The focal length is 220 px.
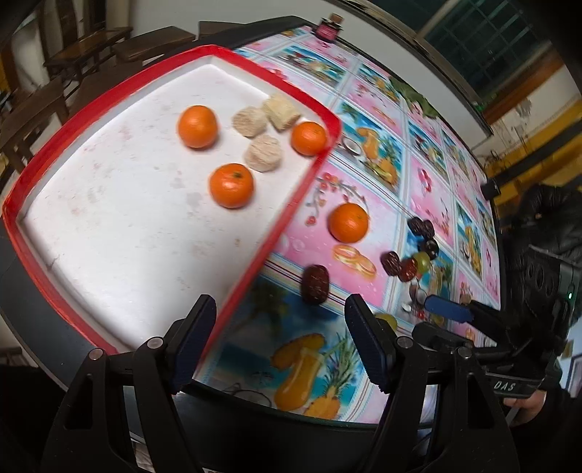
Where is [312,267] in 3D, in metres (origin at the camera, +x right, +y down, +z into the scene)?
(0.026, 0.023, 0.173)

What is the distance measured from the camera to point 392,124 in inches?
13.17

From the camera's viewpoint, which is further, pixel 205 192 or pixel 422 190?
pixel 422 190

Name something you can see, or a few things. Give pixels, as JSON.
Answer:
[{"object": "red-rimmed white tray", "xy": [47, 251]}]

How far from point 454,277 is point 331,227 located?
0.25 meters

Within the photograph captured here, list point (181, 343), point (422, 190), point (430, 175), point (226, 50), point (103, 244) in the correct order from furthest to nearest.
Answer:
point (430, 175) → point (422, 190) → point (226, 50) → point (103, 244) → point (181, 343)

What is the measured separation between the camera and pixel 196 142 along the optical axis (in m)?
0.16

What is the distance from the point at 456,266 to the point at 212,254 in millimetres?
356

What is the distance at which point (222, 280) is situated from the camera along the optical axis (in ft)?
0.50

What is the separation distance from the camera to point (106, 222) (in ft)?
0.42

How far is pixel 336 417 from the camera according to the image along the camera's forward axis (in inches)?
5.78

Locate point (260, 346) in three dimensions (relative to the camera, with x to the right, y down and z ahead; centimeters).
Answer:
(-1.4, 7.9, 14.9)

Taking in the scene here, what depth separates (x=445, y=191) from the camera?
1.089 feet

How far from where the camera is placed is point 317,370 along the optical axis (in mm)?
156

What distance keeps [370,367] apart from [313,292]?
0.09 metres

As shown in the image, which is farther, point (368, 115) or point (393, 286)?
point (368, 115)

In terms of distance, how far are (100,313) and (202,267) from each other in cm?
8.5

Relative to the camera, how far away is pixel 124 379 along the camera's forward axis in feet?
0.18
